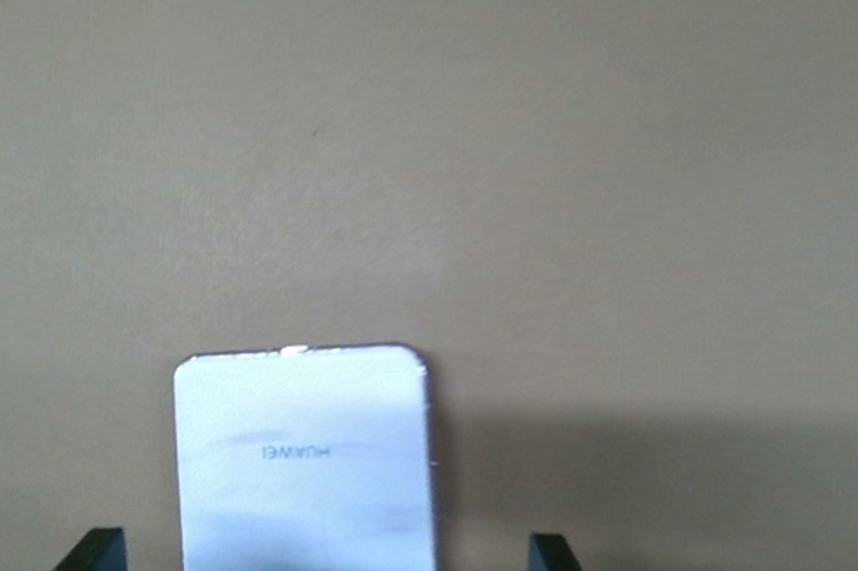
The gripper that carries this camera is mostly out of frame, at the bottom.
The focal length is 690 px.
1. How much further along its pointing direction must the tool tip go to reach the level of the phone? Answer in cm. Answer in JSON.
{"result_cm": 3.0}
2. Give the lateral move that would center the gripper on the phone. Answer in cm. Answer in JSON. Use signs: + is right.
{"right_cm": -0.9}
3. In the gripper frame, where vertically is the phone compared with the gripper's line of pointing? Answer in cm. Answer in JSON. Use signs: + is up.
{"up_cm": 0.2}
